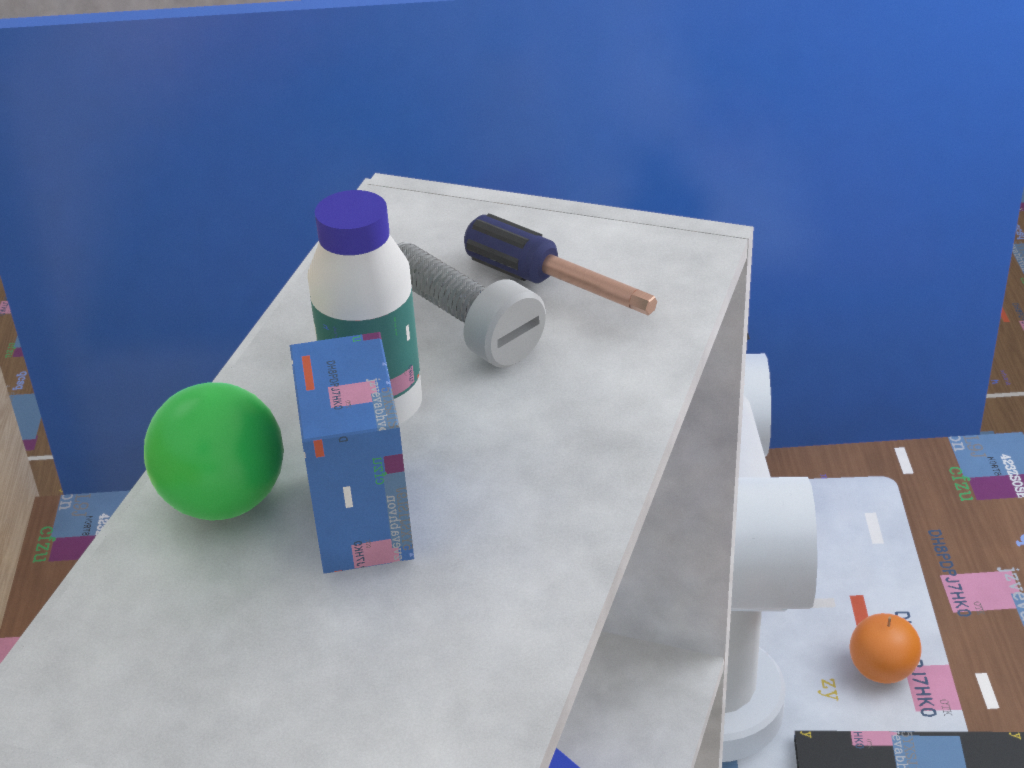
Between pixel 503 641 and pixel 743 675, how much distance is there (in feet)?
2.478

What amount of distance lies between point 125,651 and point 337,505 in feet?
0.322

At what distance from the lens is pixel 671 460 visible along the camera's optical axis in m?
0.938

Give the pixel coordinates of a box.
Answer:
[352, 452]

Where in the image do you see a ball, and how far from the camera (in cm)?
(213,451), 64.6 cm

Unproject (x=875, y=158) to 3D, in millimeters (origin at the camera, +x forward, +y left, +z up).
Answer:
(1626, -362, 225)

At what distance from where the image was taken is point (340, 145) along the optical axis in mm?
1587

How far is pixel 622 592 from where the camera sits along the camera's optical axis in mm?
1018

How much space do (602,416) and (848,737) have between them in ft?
2.421

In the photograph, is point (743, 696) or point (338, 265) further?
point (743, 696)

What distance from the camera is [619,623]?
1037mm

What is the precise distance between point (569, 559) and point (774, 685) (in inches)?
30.47

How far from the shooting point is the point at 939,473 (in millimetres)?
1632

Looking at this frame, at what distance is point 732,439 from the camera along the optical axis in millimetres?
914

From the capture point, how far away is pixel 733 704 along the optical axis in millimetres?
1355

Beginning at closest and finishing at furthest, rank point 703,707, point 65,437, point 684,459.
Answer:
point 684,459
point 703,707
point 65,437

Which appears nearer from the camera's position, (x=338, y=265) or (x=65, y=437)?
(x=338, y=265)

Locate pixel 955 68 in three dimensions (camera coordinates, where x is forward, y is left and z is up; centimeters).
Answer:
(156.8, -42.6, 30.3)

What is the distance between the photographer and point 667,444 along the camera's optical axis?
709 mm
